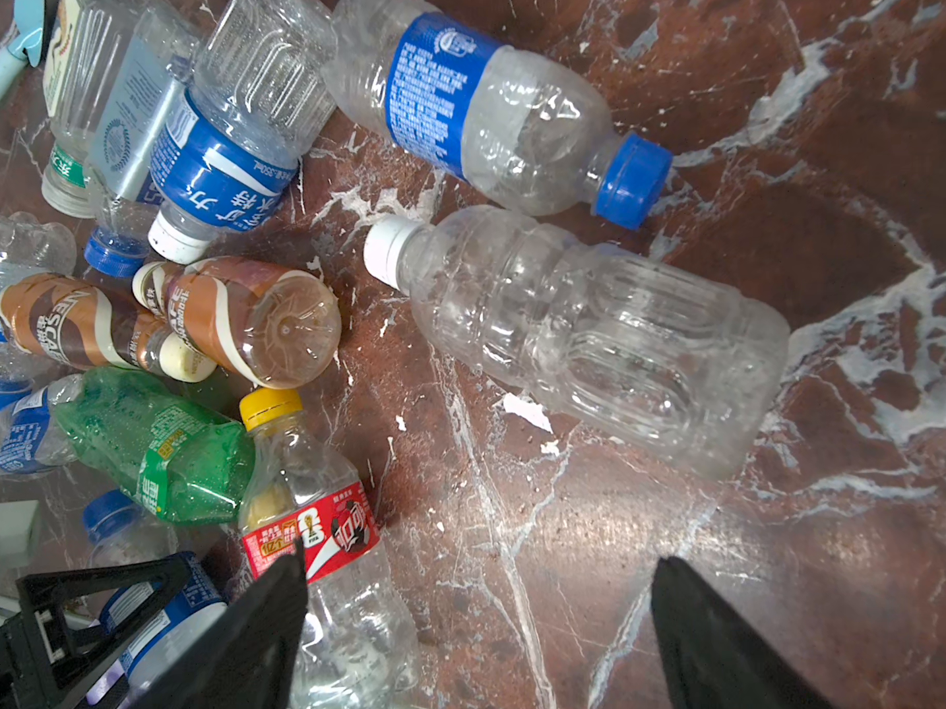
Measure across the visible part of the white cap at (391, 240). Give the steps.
Actual span ≈ 2.8 cm
Edge pixels: (377, 277), (401, 217)
Span in the image = √((401 - 377)² + (277 - 217)²) = 65 px
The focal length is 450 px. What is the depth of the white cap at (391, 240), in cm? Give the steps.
Depth = focal length × actual span / span in the image = 450 × 2.8 / 65 = 19.4 cm
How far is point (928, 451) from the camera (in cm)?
15.6
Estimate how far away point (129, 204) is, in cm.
27.4
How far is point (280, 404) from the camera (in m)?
0.239
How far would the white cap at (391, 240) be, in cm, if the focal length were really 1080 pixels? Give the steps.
Depth = focal length × actual span / span in the image = 1080 × 2.8 / 65 = 46.5 cm
